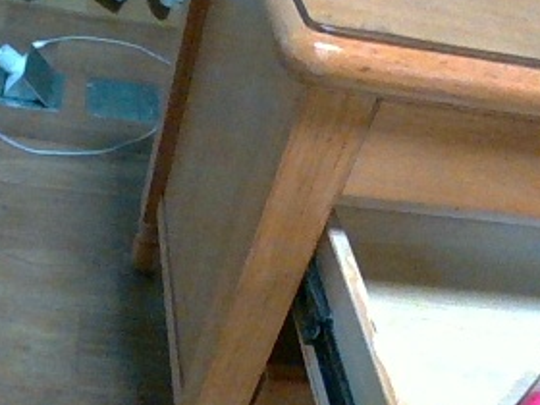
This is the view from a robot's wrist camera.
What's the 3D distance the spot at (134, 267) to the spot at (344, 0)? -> Estimated: 64 cm.
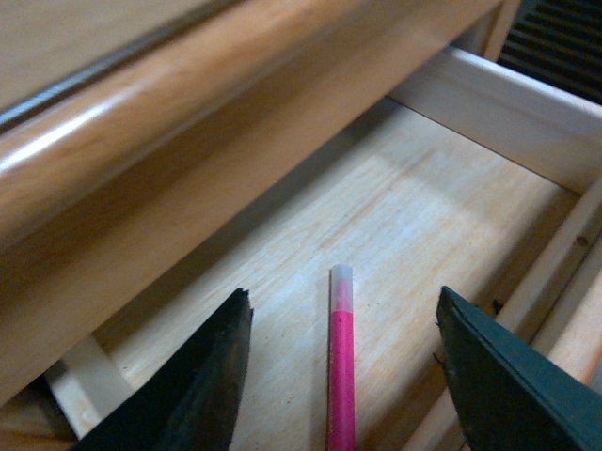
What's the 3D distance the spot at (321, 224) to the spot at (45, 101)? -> Estimated: 24 cm.
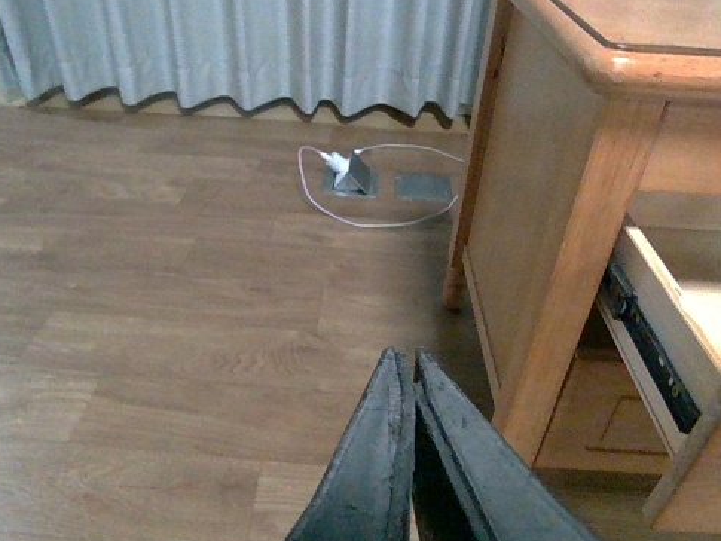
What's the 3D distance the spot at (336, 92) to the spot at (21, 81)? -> Estimated: 81 cm.
